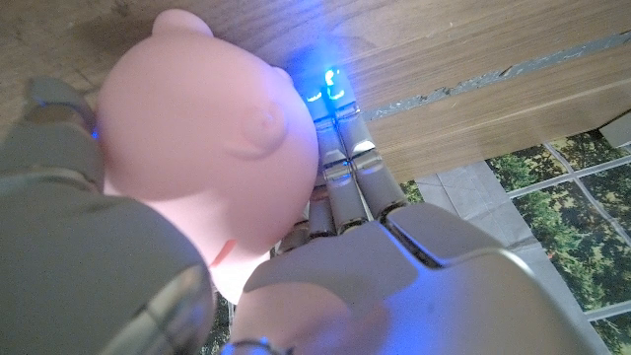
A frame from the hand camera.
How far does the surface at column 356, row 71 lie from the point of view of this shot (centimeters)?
Around 17.2 cm
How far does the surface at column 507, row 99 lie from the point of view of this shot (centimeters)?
Around 26.5 cm
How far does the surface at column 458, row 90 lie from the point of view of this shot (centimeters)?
Around 22.5 cm
